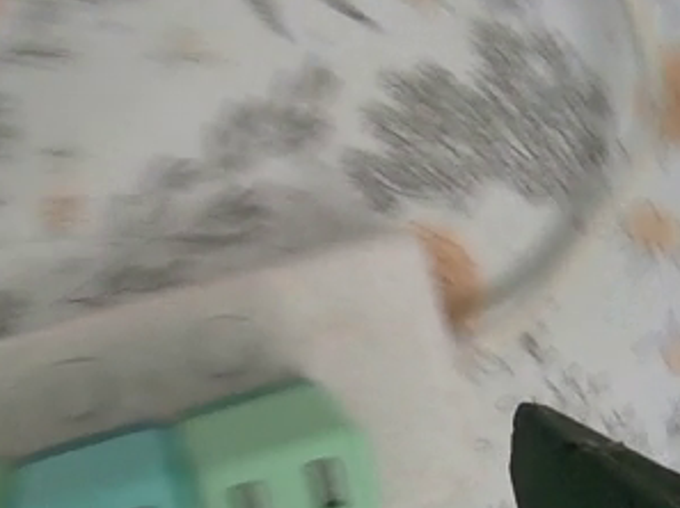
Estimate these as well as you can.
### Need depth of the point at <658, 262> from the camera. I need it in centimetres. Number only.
30.0

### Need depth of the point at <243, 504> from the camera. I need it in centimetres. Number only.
19.5

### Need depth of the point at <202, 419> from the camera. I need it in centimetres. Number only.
21.7

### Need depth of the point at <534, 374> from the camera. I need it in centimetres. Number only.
29.1

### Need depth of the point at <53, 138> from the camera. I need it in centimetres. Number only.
26.3

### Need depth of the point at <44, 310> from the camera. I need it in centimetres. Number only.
26.2

